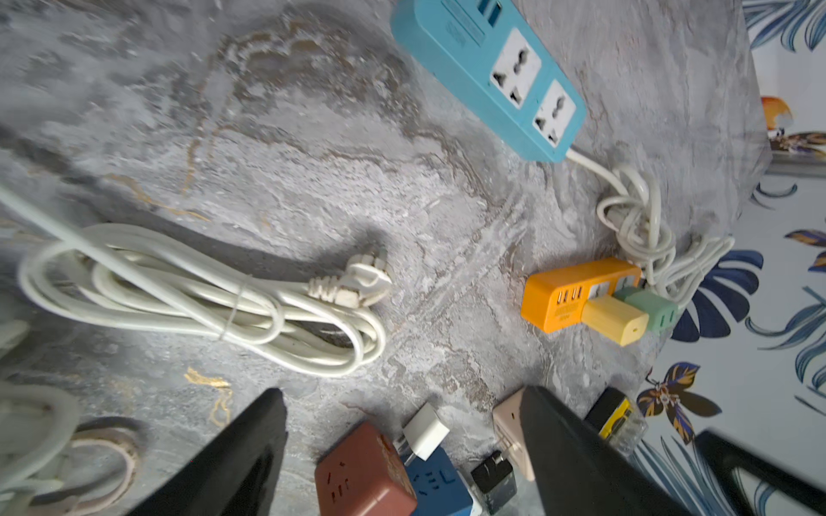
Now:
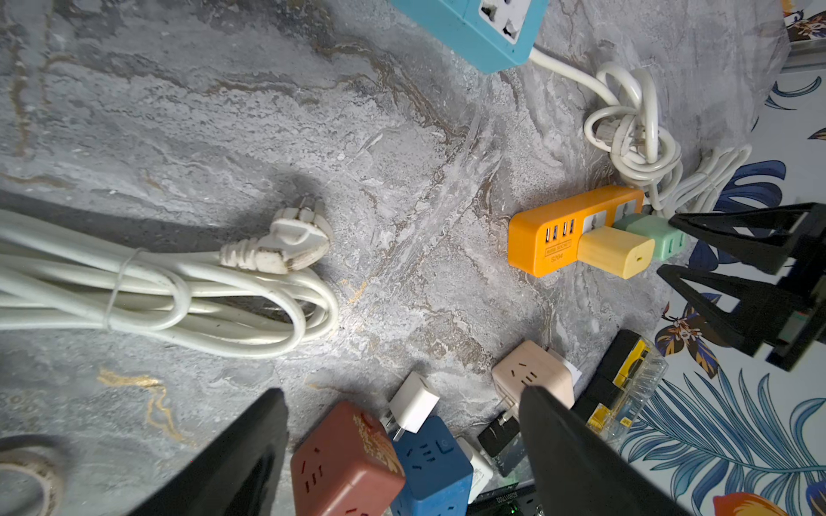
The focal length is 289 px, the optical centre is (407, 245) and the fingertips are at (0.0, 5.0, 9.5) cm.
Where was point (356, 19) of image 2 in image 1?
[436, 112]
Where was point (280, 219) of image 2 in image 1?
[358, 263]
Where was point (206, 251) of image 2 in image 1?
[296, 281]
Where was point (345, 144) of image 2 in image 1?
[410, 205]
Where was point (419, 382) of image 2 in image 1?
[433, 413]
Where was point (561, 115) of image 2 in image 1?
[579, 197]
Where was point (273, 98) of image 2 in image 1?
[365, 166]
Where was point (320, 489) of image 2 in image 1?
[345, 501]
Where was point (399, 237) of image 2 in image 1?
[437, 284]
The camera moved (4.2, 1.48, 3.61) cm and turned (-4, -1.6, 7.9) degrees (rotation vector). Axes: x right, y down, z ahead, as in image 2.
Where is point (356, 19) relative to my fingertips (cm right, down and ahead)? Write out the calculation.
In image 1: (436, 112)
Lens distortion: small
With the camera's turn undone = (436, 112) rotated by (4, 1.6, -7.9) degrees = (425, 83)
Parallax in x = 425 − 356 = 69 px
Pixels from centre = 425 − 407 = 18 px
Depth = (focal length × move right − pixels from centre × move ahead) ÷ parallax = (289 × 4.2 − 18 × 3.61) ÷ 69 = (1213.8 − 64.98) ÷ 69 = 1148.82 ÷ 69 = 16.6 cm
Right of the camera ≈ -2.9 cm
Down from the camera ≈ -12.2 cm
Offset = (right, down, depth) − fingertips = (-2.9, -12.2, 16.6) − (0.0, 5.0, 9.5) = (-2.9, -17.2, 7.1) cm
Between the fingers? no
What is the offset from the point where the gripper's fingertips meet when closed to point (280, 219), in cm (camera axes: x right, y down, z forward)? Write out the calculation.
In image 1: (358, 263)
Lens distortion: small
With the camera's turn undone = (358, 263) rotated by (4, 1.6, -7.9) degrees = (368, 249)
Parallax in x = 368 − 280 = 88 px
Pixels from centre = 368 − 407 = -39 px
Depth = (focal length × move right − pixels from centre × move ahead) ÷ parallax = (289 × 4.2 − (-39) × 3.61) ÷ 88 = (1213.8 − (-140.79)) ÷ 88 = 1354.59 ÷ 88 = 15.4 cm
Right of the camera = (x − centre x) × depth ÷ focal length = (280 − 407) × 15.4 ÷ 289 = -6.8 cm
Down from the camera = (y − centre y) × depth ÷ focal length = (219 − 245) × 15.4 ÷ 289 = -1.4 cm
Offset = (right, down, depth) − fingertips = (-6.8, -1.4, 15.4) − (0.0, 5.0, 9.5) = (-6.8, -6.4, 5.9) cm
Between the fingers? no
